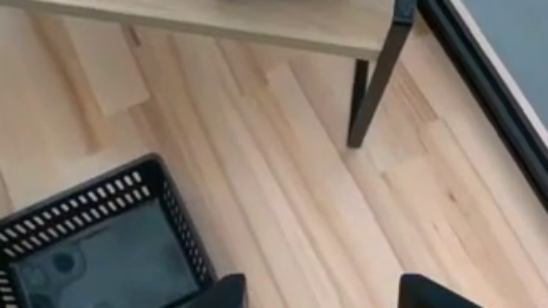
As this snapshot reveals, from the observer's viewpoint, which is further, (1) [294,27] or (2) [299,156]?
(2) [299,156]

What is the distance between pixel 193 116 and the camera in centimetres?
46.4

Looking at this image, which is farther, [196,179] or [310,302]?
[196,179]

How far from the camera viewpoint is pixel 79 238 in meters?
0.421

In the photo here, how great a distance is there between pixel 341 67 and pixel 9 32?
29.5 cm

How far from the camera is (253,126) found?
46.2cm

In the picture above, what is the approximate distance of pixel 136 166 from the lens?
38.7 centimetres

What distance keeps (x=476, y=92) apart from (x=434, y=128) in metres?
0.050

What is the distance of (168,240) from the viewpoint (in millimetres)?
422

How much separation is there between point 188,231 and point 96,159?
12.0 cm

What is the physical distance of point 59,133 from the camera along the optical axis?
454mm

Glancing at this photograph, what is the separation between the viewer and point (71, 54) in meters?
0.482

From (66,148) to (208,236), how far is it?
141 mm

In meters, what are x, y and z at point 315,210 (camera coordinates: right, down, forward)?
(0.034, 0.046, 0.436)

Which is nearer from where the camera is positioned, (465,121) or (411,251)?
(411,251)

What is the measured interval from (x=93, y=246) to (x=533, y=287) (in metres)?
0.349

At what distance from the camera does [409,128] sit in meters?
0.465

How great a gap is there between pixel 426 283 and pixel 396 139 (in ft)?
1.218

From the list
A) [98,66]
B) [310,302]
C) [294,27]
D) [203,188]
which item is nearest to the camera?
[294,27]

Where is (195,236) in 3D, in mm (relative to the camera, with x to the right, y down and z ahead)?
(-54, 58, 370)

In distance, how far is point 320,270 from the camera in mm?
418

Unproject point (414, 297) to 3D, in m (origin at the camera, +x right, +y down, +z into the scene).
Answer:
(0.026, 0.027, 0.098)

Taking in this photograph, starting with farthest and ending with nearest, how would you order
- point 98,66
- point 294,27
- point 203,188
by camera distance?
point 98,66 > point 203,188 > point 294,27
